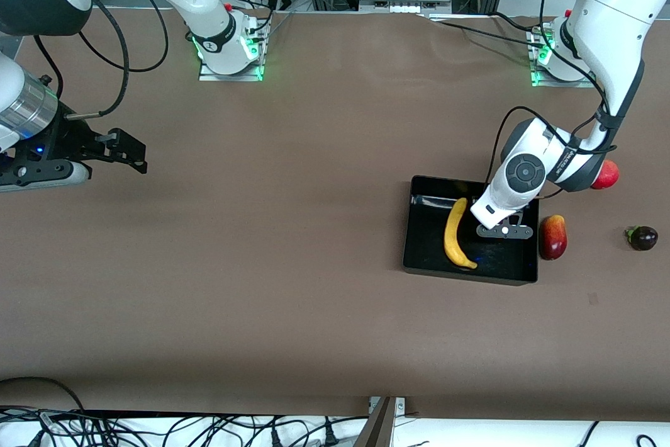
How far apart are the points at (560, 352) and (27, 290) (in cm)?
135.0
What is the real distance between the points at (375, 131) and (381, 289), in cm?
46.3
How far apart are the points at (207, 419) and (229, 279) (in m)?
0.328
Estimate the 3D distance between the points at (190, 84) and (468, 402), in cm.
120.0
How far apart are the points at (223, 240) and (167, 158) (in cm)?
30.9
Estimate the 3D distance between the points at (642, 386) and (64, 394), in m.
1.373
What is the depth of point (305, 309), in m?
1.035
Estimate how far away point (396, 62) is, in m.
1.265
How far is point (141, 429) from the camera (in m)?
0.953
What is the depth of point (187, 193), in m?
1.140
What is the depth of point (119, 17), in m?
1.336
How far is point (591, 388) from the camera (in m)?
0.977
